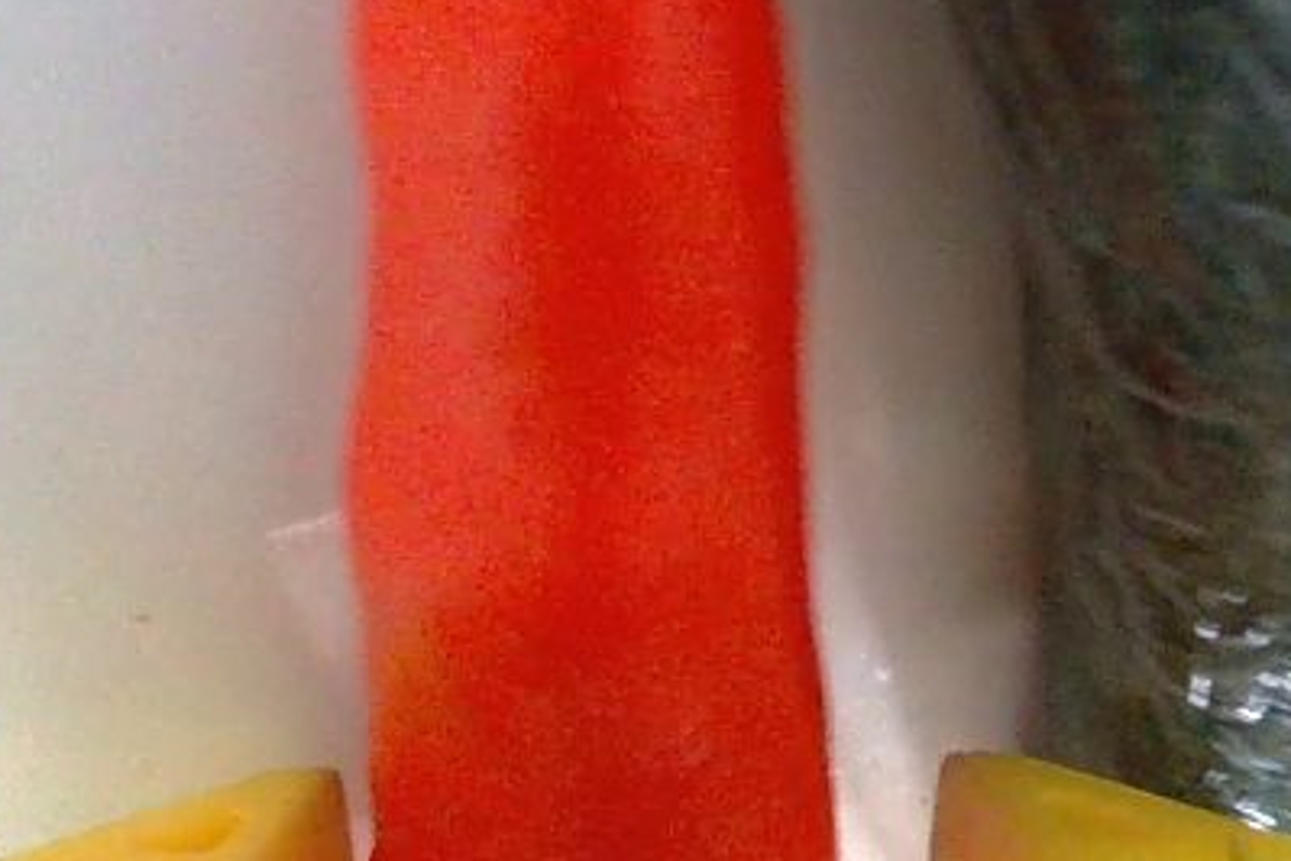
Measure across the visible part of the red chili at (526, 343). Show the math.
True size: about 2.6 cm
Edges: (364, 343), (797, 343)
Size in the image = 797 - 364 = 433 px
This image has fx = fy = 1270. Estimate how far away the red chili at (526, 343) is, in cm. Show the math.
Distance from the camera = focal length * true size / size in the image = 1270 * 2.6 / 433 = 7.6 cm
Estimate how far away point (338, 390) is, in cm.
8.3
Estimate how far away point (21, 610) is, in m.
0.08
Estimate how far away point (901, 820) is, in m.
0.12
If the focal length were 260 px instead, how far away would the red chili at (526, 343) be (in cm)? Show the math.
Distance from the camera = focal length * true size / size in the image = 260 * 2.6 / 433 = 1.6 cm
